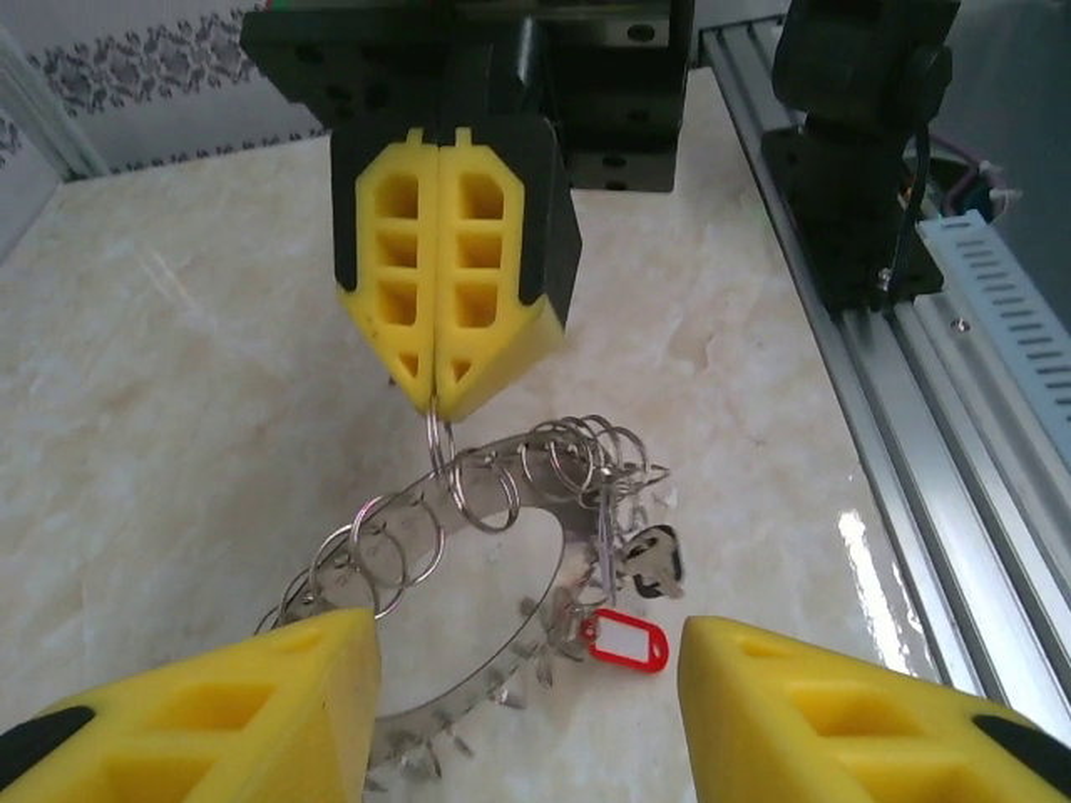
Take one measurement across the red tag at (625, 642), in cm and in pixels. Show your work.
Actual span ≈ 2.2 cm
Edge pixels: (618, 665), (634, 617)
Apparent span = √((634 − 618)² + (665 − 617)²) = 51 px
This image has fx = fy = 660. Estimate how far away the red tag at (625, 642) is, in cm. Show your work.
Distance = focal length × actual span ÷ apparent span = 660 × 2.2 ÷ 51 = 28.5 cm
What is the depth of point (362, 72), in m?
0.152
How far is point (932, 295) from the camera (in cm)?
40.1
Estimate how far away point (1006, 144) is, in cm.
47.4
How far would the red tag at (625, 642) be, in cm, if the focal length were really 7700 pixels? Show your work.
Distance = focal length × actual span ÷ apparent span = 7700 × 2.2 ÷ 51 = 332.2 cm
